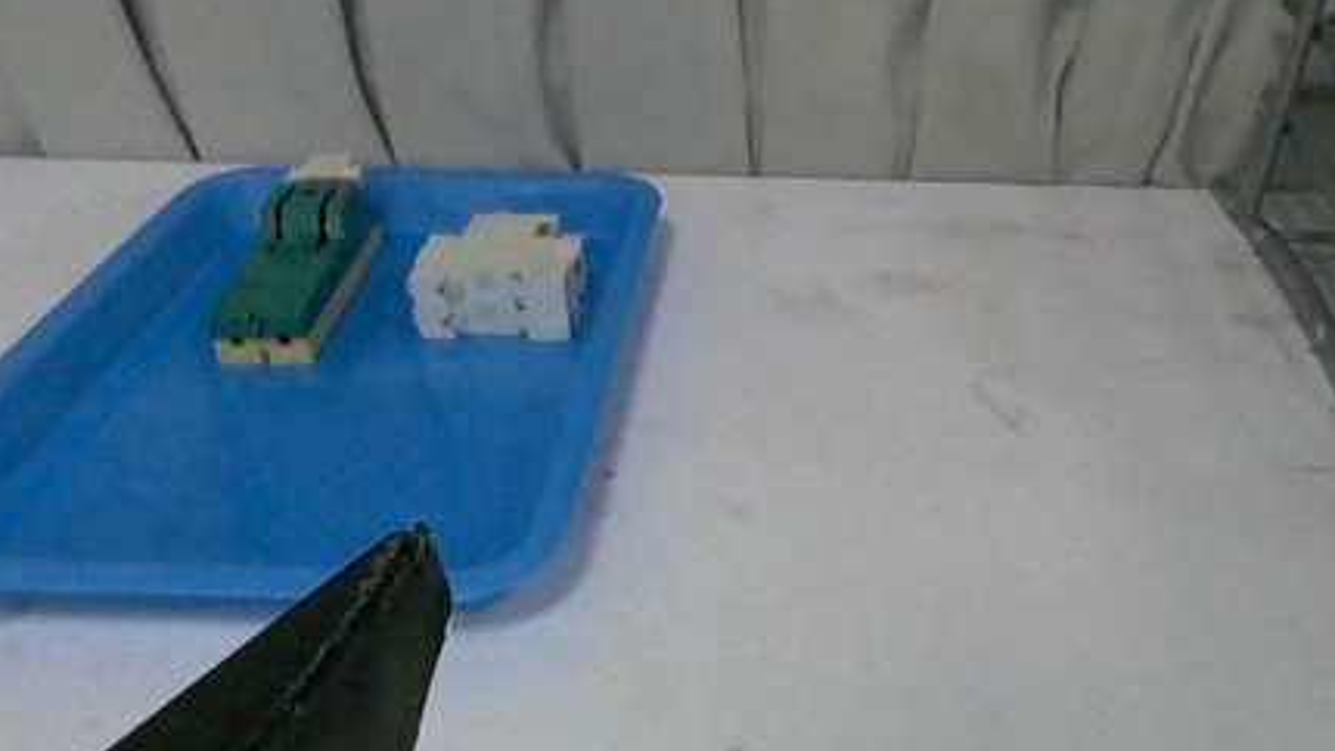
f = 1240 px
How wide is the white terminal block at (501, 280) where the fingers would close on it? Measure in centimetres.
Roughly 8 centimetres
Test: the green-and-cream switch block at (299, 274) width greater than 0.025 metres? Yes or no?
Yes
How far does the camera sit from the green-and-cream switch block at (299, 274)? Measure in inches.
Roughly 24 inches
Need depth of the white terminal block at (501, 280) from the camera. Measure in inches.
Roughly 23 inches
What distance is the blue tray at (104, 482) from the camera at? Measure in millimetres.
Roughly 512 millimetres
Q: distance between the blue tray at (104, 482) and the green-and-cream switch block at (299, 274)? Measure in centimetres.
Roughly 13 centimetres
